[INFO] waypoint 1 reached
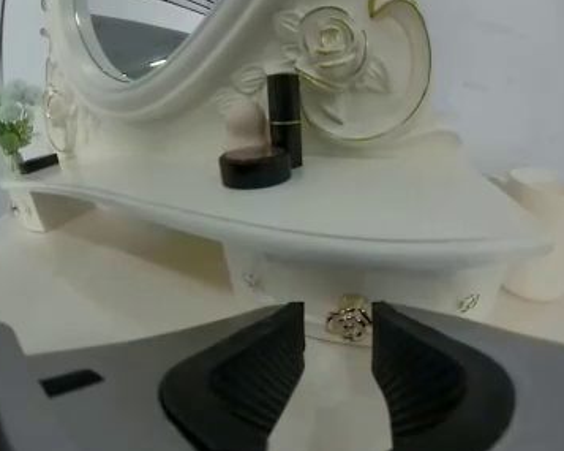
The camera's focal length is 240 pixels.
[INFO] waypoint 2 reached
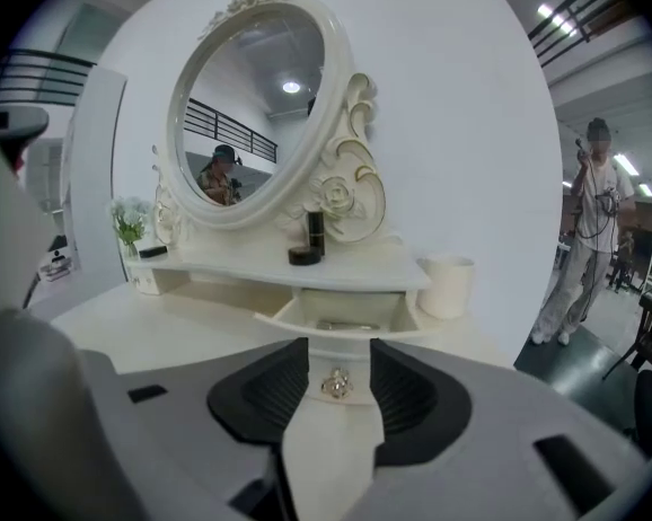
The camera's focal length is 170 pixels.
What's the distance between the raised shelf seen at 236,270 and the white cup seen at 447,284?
12.5 inches
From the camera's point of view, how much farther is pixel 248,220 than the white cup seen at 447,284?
4.9 inches
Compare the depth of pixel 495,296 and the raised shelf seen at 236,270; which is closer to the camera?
the raised shelf seen at 236,270
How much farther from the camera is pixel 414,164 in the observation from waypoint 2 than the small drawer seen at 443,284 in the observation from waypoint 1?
5.8 inches
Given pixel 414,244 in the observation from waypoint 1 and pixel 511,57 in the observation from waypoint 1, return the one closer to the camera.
pixel 414,244 in the observation from waypoint 1
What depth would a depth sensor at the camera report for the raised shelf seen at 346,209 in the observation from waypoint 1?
4.8 inches
